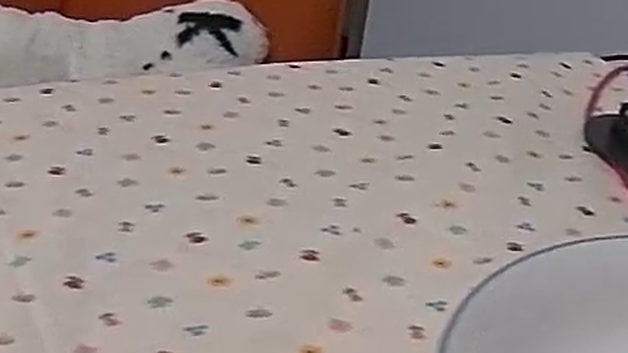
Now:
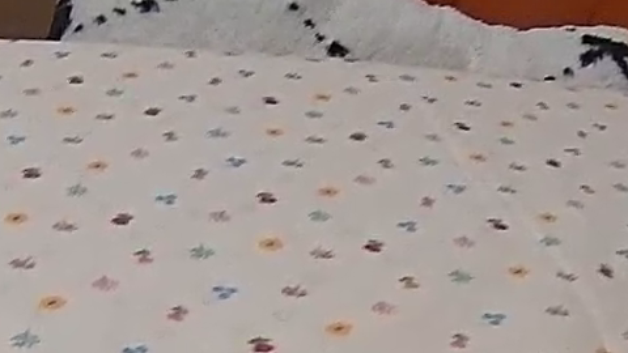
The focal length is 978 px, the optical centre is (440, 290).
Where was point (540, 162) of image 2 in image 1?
[43, 173]
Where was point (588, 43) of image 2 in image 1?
[184, 22]
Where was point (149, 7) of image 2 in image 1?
out of view
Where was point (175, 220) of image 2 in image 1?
out of view
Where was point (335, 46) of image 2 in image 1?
out of view
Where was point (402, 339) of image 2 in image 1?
out of view
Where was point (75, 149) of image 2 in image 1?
out of view
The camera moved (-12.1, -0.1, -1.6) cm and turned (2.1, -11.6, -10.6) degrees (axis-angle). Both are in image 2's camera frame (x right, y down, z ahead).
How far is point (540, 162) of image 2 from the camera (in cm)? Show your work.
Match in image 1: (43, 173)
Lens distortion: too large to triangulate
Estimated depth ≈ 42.9 cm
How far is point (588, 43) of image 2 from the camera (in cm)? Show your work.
Match in image 1: (184, 22)
Lens distortion: too large to triangulate
Estimated depth ≈ 71.4 cm
